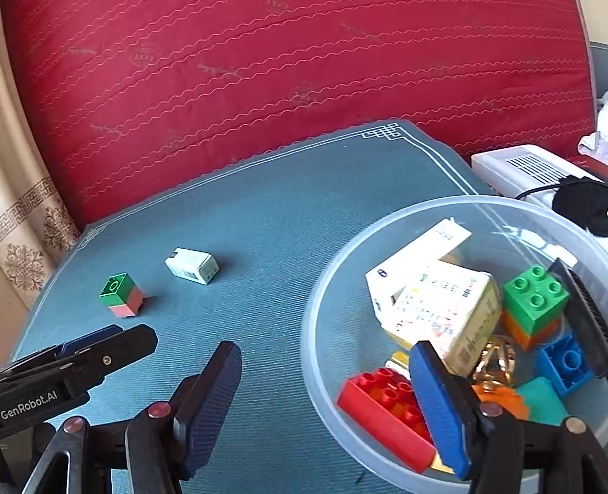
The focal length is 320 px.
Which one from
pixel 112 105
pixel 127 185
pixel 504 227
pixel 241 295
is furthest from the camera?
pixel 127 185

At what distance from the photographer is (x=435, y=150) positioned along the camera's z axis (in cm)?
40.7

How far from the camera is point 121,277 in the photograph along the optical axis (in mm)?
317

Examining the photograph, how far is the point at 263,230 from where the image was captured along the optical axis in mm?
375

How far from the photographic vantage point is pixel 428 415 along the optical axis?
88 millimetres

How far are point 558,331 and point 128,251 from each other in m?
0.551

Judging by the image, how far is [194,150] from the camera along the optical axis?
664 millimetres

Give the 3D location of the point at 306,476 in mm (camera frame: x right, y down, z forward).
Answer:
(0, 131, 147)

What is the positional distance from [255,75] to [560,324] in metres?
0.669

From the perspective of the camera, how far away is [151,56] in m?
0.555

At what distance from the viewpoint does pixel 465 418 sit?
0.222ft

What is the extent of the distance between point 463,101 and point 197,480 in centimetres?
82.8

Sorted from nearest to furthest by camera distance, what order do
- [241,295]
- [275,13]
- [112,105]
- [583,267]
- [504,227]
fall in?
[583,267], [504,227], [241,295], [275,13], [112,105]

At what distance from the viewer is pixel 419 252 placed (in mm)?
191

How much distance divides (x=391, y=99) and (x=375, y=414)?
2.185 feet

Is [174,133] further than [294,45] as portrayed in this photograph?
Yes

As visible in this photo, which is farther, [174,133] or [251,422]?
[174,133]

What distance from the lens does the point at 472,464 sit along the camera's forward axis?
0.055 metres

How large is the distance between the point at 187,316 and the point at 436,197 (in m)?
0.289

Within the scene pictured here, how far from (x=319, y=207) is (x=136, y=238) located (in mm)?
329

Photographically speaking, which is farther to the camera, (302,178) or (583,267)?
(302,178)

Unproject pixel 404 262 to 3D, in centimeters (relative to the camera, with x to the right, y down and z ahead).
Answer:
(6.2, 0.9, 18.9)

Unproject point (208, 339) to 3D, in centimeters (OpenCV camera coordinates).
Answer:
(-8.3, 7.9, 25.8)
